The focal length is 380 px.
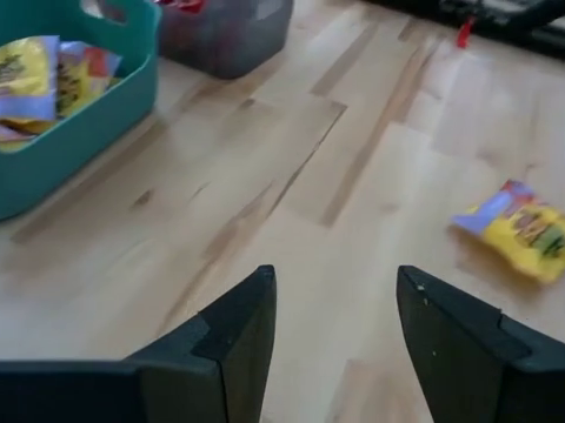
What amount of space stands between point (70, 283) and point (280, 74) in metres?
0.283

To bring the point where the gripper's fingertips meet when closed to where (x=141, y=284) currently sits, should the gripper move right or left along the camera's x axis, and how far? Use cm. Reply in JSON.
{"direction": "left", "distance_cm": 10.0}

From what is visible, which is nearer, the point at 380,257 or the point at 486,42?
the point at 380,257

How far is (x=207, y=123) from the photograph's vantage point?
0.337 metres

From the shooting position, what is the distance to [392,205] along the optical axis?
291 millimetres

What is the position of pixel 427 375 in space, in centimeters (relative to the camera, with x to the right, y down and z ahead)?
(3.3, 3.7, 8.4)

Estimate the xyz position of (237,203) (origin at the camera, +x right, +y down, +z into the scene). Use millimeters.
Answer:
(-32, -6, 279)

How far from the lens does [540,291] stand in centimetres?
24.8

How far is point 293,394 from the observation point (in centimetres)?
19.6

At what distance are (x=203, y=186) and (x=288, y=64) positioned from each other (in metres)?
0.205

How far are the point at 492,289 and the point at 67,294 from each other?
26.5cm

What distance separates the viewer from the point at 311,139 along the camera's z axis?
1.102 feet

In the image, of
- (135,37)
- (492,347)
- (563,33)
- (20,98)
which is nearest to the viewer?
(492,347)

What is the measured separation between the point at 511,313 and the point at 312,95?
0.261 metres

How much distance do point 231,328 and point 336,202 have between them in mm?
227

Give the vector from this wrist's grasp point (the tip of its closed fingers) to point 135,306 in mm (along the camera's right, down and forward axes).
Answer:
(-100, 34, 113)

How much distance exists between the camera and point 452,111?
38.7cm

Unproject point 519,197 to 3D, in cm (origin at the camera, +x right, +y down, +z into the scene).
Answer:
(18.0, -1.0, 27.8)

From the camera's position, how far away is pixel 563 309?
240 mm

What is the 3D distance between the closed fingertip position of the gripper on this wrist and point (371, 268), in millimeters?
149

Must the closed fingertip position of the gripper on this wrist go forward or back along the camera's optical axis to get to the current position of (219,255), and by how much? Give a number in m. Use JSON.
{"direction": "forward", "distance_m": 0.140}

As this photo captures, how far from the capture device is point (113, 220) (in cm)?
26.1

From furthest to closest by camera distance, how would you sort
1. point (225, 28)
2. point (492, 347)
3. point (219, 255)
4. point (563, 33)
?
point (563, 33) → point (225, 28) → point (219, 255) → point (492, 347)

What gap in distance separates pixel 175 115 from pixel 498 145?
11.90 inches

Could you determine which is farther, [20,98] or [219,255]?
[20,98]

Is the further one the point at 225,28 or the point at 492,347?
the point at 225,28

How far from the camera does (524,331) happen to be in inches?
2.54
